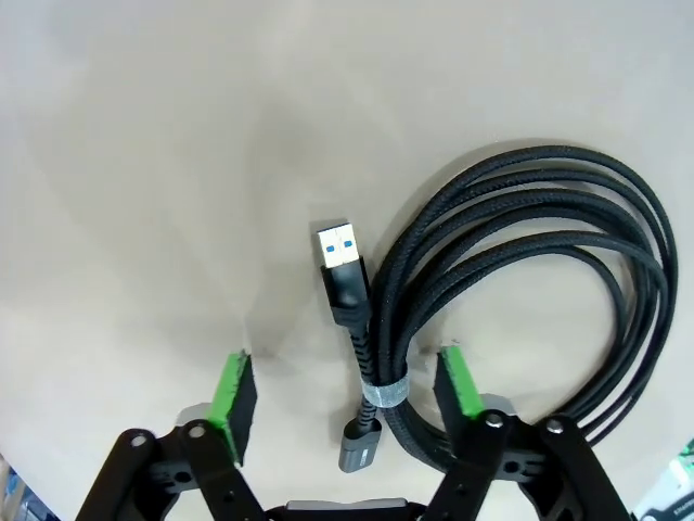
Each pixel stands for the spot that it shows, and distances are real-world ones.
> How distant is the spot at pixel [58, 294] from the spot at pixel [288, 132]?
The direct distance between the spot at pixel [288, 132] and the spot at pixel [58, 294] works out to 122 mm.
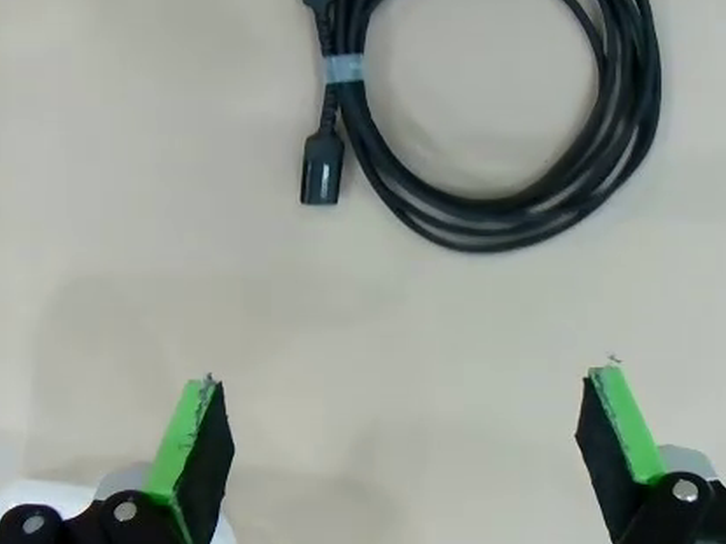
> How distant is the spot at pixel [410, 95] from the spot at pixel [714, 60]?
The direct distance between the spot at pixel [714, 60] and the spot at pixel [410, 95] works out to 146 mm.
